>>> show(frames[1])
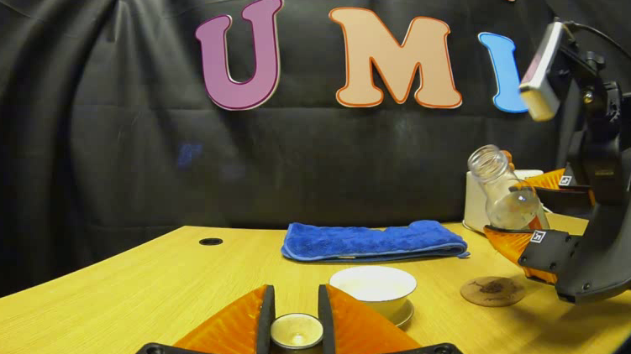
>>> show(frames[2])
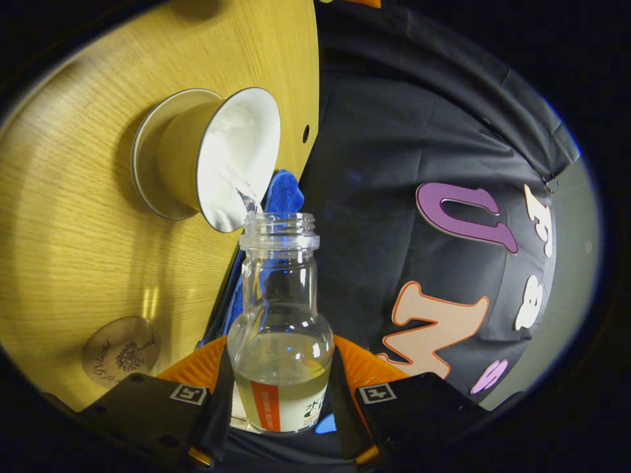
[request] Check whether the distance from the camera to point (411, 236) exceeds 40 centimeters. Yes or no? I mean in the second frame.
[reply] yes
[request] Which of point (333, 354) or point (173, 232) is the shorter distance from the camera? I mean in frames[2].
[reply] It's point (333, 354).
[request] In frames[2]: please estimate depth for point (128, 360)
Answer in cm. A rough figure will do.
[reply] 11 centimeters or so.
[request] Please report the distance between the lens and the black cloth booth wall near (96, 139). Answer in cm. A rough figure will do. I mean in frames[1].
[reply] 51 centimeters from the camera.
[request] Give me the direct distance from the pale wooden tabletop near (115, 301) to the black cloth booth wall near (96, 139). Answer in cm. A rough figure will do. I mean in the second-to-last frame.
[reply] Approximately 51 centimeters.
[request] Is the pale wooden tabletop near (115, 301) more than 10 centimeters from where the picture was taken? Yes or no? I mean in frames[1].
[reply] yes
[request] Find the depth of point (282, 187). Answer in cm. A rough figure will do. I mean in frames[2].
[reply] Roughly 36 centimeters from the viewpoint.
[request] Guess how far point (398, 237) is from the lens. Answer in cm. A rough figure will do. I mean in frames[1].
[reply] The camera is 49 centimeters from point (398, 237).
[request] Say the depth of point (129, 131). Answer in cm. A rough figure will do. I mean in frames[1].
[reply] Its depth is about 58 centimeters.
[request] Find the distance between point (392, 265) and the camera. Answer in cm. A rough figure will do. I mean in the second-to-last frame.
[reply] Point (392, 265) sits about 41 centimeters away.
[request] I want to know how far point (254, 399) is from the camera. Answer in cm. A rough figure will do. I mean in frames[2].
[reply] Maybe 8 centimeters.
